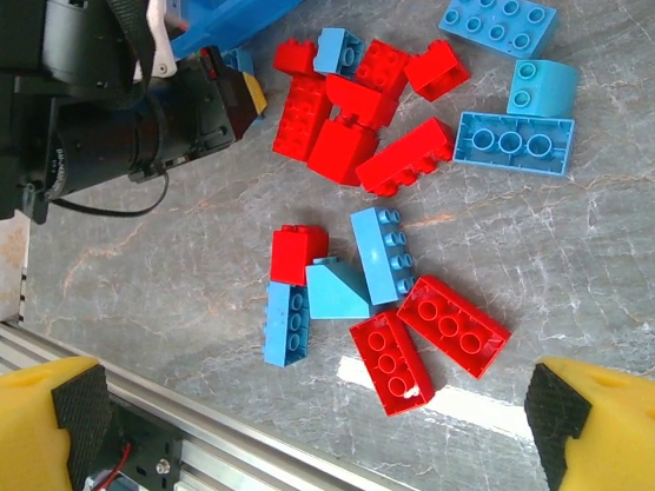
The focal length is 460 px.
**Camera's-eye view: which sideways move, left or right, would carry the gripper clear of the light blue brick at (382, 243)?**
left

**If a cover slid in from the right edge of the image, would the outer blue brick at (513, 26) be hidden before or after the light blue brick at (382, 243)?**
before

